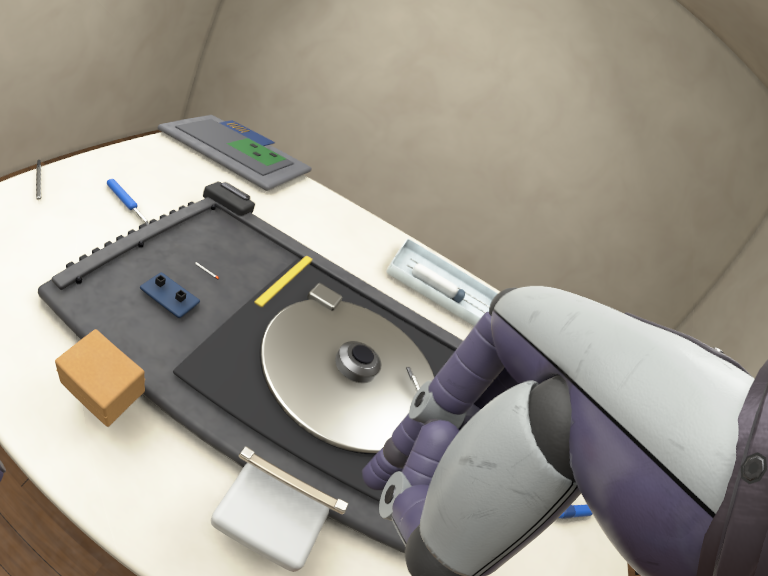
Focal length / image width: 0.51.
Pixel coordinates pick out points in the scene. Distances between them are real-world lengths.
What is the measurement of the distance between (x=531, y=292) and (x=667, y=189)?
2820 mm

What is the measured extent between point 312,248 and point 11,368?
744mm

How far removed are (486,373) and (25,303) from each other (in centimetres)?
72.8

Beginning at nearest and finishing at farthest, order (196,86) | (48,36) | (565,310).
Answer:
(565,310)
(48,36)
(196,86)

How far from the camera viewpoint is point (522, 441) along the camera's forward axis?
7.2cm

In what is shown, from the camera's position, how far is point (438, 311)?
40.91 inches

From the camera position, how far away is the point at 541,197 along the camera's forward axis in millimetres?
2437

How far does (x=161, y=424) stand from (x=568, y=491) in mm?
564

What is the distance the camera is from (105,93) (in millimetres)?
1942

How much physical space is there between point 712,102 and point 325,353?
2.836 meters

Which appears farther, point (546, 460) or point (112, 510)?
point (112, 510)

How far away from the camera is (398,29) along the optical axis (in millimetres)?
2181

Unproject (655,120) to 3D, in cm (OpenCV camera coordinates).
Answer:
(174.8, -107.8, 195.6)

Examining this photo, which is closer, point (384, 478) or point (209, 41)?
point (384, 478)

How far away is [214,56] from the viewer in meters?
2.569

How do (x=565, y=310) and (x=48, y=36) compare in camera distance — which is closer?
(x=565, y=310)

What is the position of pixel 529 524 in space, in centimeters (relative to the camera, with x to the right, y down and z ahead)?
(3.2, 5.1, 7.1)

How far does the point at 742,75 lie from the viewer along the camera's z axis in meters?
1.565

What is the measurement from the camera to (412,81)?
2327 mm

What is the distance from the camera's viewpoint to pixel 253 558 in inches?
15.70

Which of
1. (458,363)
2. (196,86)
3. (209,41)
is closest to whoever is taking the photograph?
(458,363)

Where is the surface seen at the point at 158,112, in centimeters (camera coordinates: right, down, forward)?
(-179.2, -139.5, 256.2)

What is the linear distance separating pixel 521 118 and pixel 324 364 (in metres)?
2.225
